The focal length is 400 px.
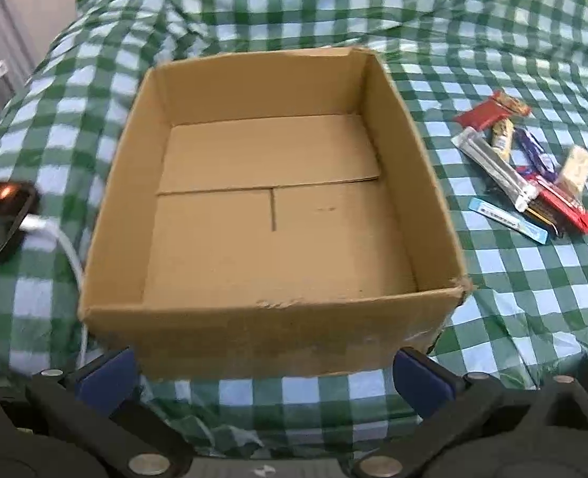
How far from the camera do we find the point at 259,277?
37.7cm

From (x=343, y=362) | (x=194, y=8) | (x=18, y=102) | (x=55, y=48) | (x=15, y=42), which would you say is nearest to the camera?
(x=343, y=362)

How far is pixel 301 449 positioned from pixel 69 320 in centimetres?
23.5

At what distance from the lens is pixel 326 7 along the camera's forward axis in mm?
611

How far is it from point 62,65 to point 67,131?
0.137m

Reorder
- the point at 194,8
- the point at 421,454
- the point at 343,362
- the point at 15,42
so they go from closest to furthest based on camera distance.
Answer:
the point at 421,454 < the point at 343,362 < the point at 194,8 < the point at 15,42

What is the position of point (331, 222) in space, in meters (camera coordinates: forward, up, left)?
(0.414, 0.018, -0.040)

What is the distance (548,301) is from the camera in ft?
1.214

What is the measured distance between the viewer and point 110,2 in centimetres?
51.6

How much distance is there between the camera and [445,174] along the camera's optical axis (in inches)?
19.32

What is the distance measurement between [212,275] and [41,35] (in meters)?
0.915

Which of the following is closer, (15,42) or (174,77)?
(174,77)

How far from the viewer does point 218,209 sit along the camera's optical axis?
42.8 centimetres

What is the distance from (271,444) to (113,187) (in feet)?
0.906

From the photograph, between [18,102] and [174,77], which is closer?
[18,102]

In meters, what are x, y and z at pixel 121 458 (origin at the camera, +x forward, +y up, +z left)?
(0.056, -0.038, 0.030)

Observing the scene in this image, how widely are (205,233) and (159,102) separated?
0.195m

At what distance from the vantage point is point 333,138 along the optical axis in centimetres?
49.0

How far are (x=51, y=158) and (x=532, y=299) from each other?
513 millimetres

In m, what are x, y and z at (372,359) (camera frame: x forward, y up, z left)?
(0.321, -0.102, -0.068)

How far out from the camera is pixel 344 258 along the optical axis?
38.7 centimetres

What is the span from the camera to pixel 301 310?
245 mm
